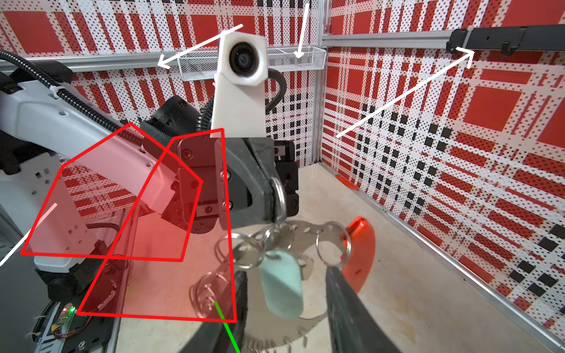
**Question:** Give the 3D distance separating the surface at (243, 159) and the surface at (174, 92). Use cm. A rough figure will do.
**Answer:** 61

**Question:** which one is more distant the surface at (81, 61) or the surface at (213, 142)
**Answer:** surface at (81, 61)

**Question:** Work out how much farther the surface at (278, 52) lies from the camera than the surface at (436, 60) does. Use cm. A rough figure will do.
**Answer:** 21

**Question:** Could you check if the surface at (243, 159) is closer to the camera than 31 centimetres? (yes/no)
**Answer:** Yes.

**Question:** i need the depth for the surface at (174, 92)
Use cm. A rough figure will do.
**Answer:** 60

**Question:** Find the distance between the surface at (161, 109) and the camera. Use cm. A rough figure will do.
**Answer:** 21

